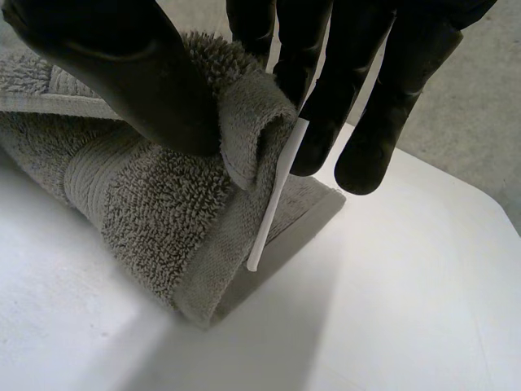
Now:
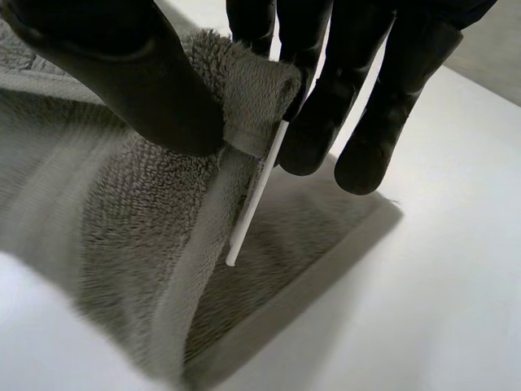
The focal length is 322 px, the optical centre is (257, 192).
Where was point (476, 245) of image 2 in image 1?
[432, 280]
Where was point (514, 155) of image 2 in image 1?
[425, 196]
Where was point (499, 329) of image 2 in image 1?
[479, 361]
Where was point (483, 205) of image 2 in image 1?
[422, 242]
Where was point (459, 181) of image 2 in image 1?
[397, 222]
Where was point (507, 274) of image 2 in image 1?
[463, 303]
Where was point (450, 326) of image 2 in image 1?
[443, 368]
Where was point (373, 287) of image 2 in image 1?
[366, 343]
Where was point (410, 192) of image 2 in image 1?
[364, 238]
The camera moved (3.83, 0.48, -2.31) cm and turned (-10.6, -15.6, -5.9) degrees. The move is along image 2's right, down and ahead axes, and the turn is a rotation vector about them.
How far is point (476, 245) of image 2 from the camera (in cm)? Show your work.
Same point in image 1: (432, 280)
Lens distortion: small
With the camera's turn undone = (432, 280) rotated by (10.6, 15.6, 5.9) degrees = (548, 255)
Parallax in x = 548 - 476 = 72 px
Pixels from centre = 548 - 257 = 291 px
Depth = (focal length * move right - pixels from centre * move ahead) / parallax = (322 * 3.83 - 291 * (-2.31)) / 72 = (1233.26 - (-672.21)) / 72 = 1905.47 / 72 = 26.5 cm
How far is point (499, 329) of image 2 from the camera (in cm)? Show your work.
Same point in image 1: (479, 361)
Lens distortion: small
With the camera's turn undone = (479, 361) rotated by (10.6, 15.6, 5.9) degrees = (588, 352)
Parallax in x = 588 - 499 = 89 px
Pixels from centre = 588 - 257 = 331 px
Depth = (focal length * move right - pixels from centre * move ahead) / parallax = (322 * 3.83 - 331 * (-2.31)) / 89 = (1233.26 - (-764.61)) / 89 = 1997.87 / 89 = 22.4 cm
